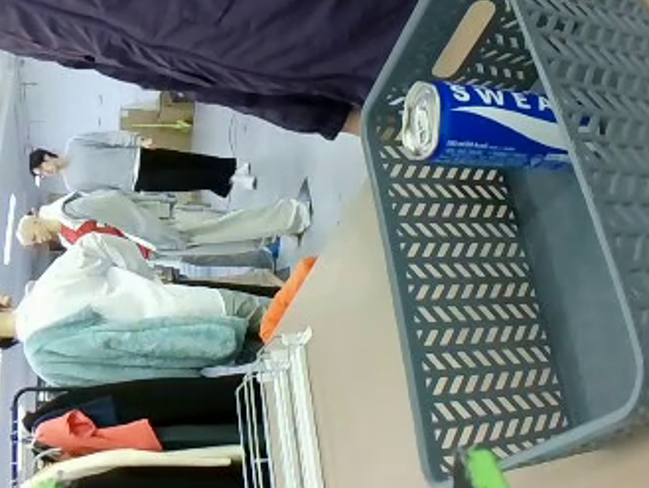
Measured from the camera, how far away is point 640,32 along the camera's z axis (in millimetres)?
439

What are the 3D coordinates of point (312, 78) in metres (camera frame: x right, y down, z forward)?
(-0.012, -0.183, 0.782)

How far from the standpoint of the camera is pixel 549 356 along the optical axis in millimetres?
556

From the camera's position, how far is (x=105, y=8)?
2.216ft

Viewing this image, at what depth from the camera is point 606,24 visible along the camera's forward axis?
1.414ft

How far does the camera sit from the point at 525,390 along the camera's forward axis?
53.7cm

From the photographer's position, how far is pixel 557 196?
566mm

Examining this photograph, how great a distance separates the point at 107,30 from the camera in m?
0.728

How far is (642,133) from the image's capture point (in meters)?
0.393

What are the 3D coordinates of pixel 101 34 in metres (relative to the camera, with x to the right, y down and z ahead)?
(-0.240, -0.228, 0.733)

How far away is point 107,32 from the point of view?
728 mm
